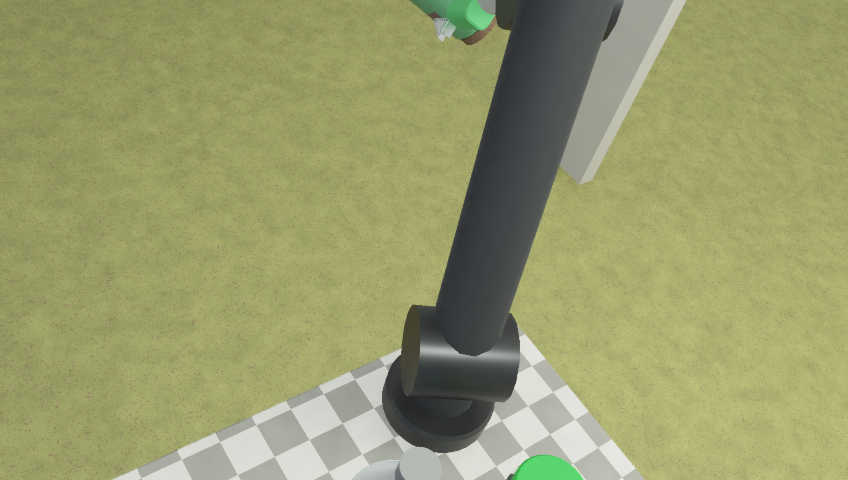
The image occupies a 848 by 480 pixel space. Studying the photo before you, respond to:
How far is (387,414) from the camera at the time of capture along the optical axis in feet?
2.982

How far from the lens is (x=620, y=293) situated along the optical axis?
2.402 metres

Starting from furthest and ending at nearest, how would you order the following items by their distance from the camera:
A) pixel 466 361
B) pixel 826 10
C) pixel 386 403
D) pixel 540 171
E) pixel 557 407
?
1. pixel 826 10
2. pixel 557 407
3. pixel 386 403
4. pixel 466 361
5. pixel 540 171

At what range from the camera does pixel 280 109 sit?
2.611 metres

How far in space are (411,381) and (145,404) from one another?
1196mm

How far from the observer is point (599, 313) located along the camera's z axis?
7.640ft

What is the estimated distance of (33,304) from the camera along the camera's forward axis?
6.341 ft

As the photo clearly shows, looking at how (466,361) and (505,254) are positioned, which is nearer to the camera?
(505,254)

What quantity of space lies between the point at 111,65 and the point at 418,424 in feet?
6.907

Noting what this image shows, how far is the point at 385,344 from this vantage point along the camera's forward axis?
208.6 centimetres

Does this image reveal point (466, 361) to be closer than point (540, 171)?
No

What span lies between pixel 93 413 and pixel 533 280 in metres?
1.237

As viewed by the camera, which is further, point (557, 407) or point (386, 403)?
point (557, 407)

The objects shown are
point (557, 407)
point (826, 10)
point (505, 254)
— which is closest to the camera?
point (505, 254)

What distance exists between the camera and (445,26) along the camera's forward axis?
101.3cm

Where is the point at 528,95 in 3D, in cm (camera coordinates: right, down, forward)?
(8.7, -12.0, 66.0)

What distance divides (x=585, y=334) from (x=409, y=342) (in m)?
1.487

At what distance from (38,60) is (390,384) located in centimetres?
211.3

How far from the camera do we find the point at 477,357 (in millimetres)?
821

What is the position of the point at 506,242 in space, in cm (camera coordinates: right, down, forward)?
(7.7, 0.2, 74.0)

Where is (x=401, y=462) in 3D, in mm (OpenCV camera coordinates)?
(-15, 152, 544)

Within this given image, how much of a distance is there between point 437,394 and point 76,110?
1.967 m

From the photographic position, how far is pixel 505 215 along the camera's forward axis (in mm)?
723
